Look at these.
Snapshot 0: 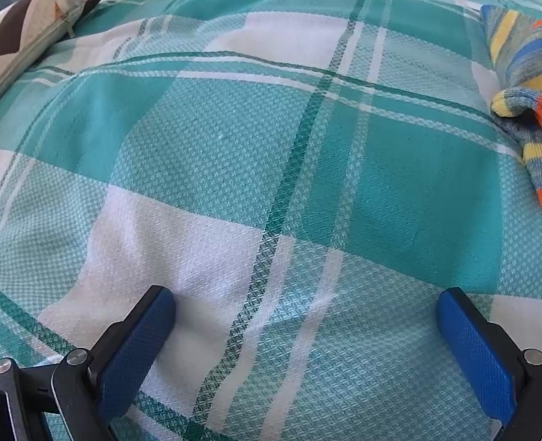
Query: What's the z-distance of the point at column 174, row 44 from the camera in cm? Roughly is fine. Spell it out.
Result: Eighteen centimetres.
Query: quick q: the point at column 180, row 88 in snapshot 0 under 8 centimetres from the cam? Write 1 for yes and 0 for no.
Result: 0
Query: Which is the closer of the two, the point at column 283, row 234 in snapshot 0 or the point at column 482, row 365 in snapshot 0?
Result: The point at column 482, row 365 in snapshot 0.
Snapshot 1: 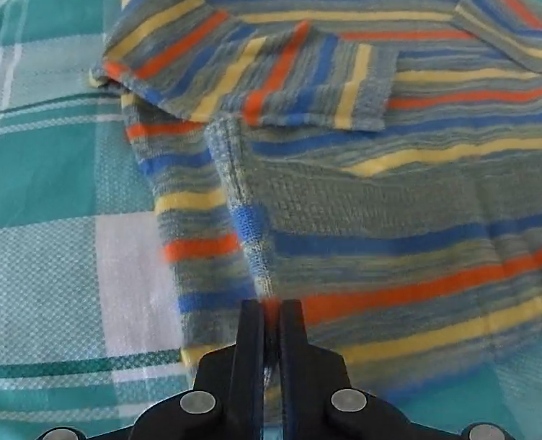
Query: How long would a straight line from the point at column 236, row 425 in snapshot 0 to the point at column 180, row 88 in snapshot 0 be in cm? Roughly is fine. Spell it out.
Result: Fourteen centimetres.
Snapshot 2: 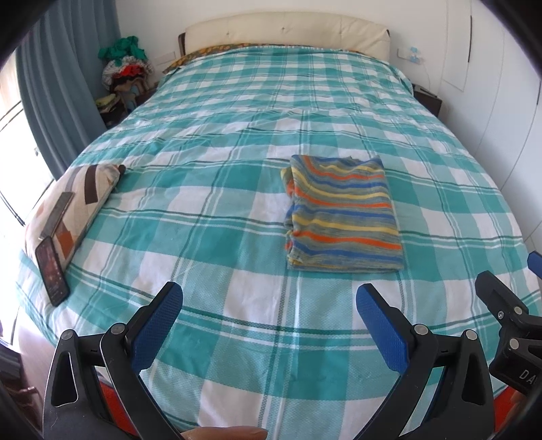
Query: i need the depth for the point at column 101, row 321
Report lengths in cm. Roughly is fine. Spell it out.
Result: Twenty-two centimetres.
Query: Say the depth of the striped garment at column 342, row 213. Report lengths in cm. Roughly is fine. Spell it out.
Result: Thirty-two centimetres.
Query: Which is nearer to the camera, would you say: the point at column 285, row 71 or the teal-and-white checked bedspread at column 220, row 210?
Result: The teal-and-white checked bedspread at column 220, row 210.
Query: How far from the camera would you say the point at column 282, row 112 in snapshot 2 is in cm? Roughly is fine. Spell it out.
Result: Sixty-six centimetres.
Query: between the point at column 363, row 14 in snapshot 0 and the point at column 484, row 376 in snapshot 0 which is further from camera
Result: The point at column 363, row 14 in snapshot 0.
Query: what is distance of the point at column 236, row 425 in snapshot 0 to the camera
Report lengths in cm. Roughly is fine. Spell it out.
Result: Seven centimetres.
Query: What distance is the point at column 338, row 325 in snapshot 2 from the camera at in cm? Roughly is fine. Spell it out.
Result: Twenty-three centimetres.
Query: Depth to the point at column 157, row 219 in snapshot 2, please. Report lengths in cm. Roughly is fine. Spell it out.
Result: Thirty-seven centimetres.
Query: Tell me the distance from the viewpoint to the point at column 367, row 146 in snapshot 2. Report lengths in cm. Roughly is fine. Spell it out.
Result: Forty-eight centimetres.
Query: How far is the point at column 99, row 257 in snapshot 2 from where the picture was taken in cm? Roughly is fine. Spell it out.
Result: Thirty centimetres.
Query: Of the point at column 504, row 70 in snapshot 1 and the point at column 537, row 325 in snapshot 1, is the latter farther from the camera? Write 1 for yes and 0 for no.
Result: 0
